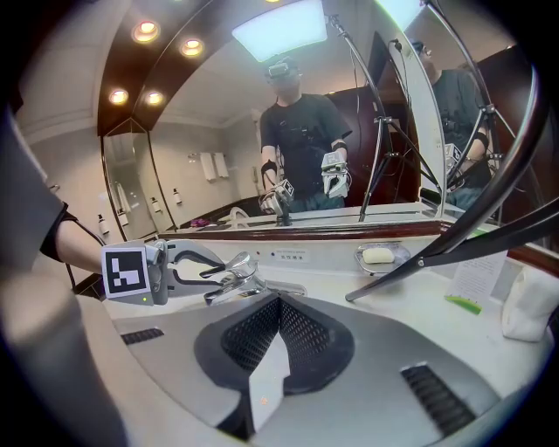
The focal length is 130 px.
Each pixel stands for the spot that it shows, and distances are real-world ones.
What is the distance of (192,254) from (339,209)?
82.9cm

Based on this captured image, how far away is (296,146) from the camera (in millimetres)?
741

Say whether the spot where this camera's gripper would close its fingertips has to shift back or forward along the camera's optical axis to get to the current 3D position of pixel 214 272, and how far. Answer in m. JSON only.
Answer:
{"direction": "forward", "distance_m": 0.123}

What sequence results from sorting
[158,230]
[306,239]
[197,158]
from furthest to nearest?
[197,158] > [158,230] > [306,239]

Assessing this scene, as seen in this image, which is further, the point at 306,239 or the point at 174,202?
the point at 174,202

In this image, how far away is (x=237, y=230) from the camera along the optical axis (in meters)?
0.41

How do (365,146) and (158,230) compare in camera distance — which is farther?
(158,230)

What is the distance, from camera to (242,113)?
153.5 cm

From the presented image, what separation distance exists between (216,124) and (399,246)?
7.883 ft

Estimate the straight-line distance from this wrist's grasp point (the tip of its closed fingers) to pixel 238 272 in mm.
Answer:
194

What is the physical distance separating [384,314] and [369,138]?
130.4 centimetres

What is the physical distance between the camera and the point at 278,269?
389 mm

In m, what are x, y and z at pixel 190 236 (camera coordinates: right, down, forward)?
(-0.426, 0.047, 0.556)

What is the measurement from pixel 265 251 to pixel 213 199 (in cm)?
158.6

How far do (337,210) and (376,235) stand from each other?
0.59 metres

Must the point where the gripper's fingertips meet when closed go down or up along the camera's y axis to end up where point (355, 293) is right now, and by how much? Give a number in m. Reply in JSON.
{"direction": "down", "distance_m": 0.072}

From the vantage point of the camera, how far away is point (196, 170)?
140.5 centimetres

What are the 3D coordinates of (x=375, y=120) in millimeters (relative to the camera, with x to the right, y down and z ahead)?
(354, -399, 349)

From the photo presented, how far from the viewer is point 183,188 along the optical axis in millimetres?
1278

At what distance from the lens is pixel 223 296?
224 mm

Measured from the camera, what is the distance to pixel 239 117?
5.138ft

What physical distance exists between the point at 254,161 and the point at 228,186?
20.86 inches

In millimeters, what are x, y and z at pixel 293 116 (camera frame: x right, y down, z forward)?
(81, -667, 662)

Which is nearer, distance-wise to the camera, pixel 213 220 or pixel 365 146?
pixel 365 146

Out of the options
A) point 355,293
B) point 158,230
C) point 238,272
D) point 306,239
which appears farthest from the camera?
point 158,230

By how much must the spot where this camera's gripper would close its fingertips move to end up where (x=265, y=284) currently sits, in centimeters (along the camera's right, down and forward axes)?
(-3.3, 9.7, 21.9)

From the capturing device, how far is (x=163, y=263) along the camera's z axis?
167 millimetres
